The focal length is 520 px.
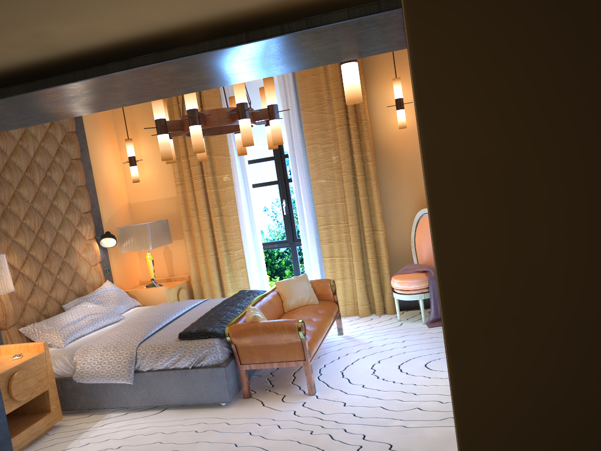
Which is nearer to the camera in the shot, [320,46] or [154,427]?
[320,46]

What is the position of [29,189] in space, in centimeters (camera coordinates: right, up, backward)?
(-255, 44, -489)

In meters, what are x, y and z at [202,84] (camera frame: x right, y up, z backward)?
(-0.43, 0.67, -2.29)

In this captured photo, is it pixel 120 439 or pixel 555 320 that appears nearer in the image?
pixel 555 320

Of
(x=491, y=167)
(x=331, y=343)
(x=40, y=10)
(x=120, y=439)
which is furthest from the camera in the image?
(x=331, y=343)

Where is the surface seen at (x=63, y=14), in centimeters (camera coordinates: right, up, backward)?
(-69, 64, -151)

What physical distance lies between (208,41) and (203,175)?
4.53 m

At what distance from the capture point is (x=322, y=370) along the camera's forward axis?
4459 mm

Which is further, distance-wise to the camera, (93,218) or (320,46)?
(93,218)

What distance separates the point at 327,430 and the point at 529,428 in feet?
7.79

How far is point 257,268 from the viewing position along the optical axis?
632 cm

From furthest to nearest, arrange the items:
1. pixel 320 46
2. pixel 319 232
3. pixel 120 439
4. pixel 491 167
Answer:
pixel 319 232
pixel 120 439
pixel 320 46
pixel 491 167

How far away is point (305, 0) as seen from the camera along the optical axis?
1.69 metres

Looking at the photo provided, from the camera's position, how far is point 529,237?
1.13 metres

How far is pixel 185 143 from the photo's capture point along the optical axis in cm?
621

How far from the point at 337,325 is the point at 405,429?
216 cm

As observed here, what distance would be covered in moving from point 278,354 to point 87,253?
2778 mm

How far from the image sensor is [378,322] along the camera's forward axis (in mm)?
5650

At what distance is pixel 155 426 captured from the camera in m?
3.85

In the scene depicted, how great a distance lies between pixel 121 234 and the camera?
5.98 meters

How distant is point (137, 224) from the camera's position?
6.44 metres

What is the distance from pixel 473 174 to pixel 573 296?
0.34 metres

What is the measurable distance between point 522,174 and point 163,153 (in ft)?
10.9
